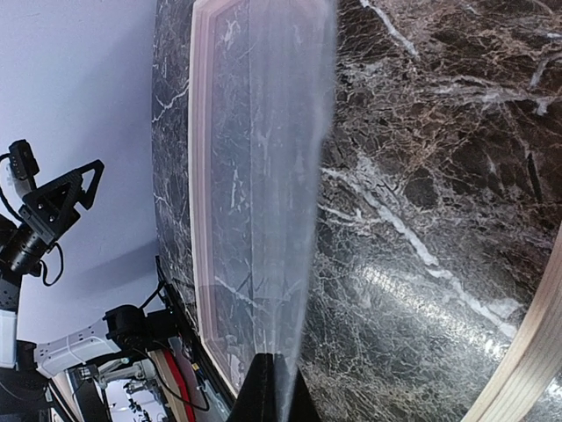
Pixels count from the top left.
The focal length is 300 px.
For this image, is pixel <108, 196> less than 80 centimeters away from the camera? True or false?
True
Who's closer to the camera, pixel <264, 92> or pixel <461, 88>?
Pixel <461, 88>
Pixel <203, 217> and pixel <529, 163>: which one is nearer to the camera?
Pixel <529, 163>
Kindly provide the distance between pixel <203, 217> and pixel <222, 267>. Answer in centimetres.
6.0 centimeters
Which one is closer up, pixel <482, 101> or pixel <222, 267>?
Pixel <482, 101>
